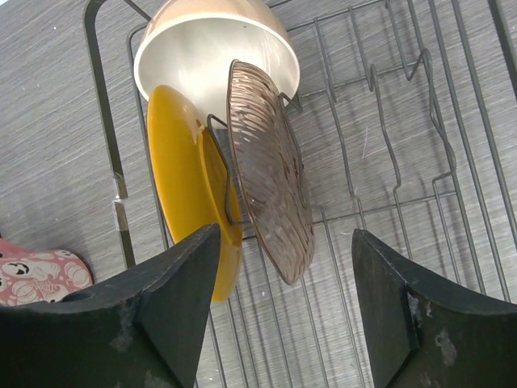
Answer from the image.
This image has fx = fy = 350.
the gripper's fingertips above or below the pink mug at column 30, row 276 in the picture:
Above.
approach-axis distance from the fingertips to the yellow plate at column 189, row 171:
4.8 cm.
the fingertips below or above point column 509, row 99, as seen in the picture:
Below.
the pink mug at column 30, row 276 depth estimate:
30.9 cm.
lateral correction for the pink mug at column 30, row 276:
23.0 cm to the left.
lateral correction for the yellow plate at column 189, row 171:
Left.
